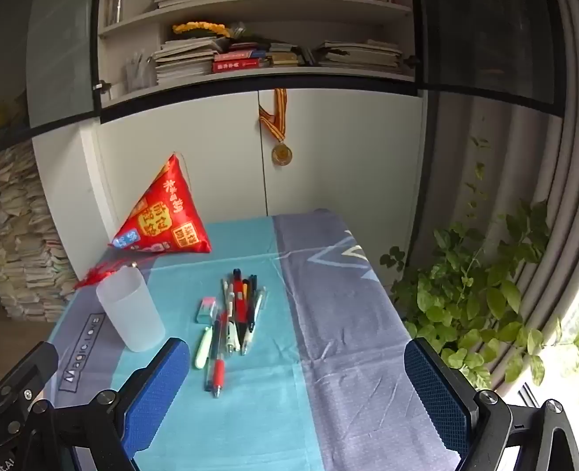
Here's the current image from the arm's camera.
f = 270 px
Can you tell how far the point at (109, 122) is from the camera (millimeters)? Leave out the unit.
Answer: 648
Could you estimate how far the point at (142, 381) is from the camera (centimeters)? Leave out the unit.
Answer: 7.2
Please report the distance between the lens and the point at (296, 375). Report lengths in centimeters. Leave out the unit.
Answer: 28.0
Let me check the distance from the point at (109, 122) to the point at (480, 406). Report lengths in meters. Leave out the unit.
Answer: 0.943
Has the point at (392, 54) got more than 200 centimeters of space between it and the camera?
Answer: no
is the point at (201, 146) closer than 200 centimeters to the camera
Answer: yes
